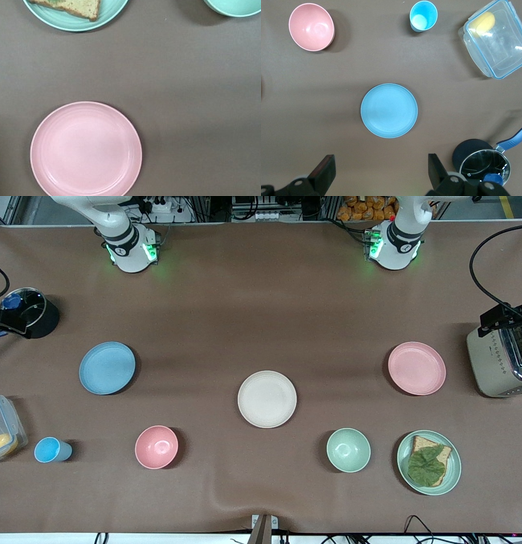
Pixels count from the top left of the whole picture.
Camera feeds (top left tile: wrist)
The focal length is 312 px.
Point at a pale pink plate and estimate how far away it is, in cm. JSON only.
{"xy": [87, 156], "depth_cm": 57.0}
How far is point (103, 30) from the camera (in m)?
0.538
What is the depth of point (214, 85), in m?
0.553
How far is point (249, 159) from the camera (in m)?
0.574
